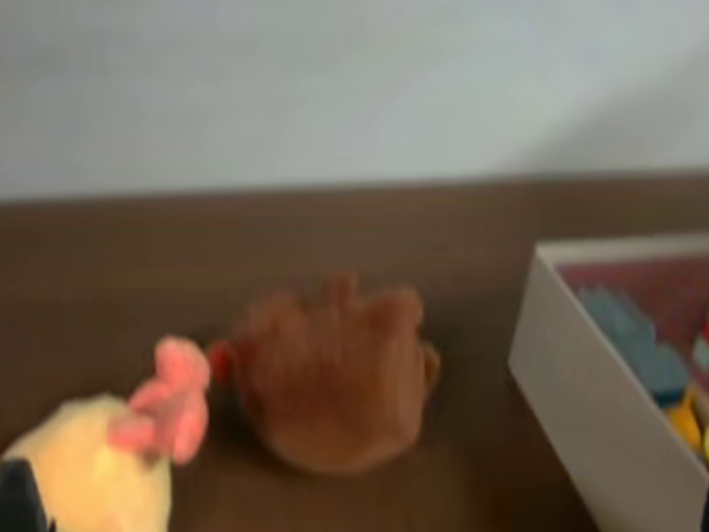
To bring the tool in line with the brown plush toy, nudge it left.
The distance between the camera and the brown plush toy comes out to 0.345 m.
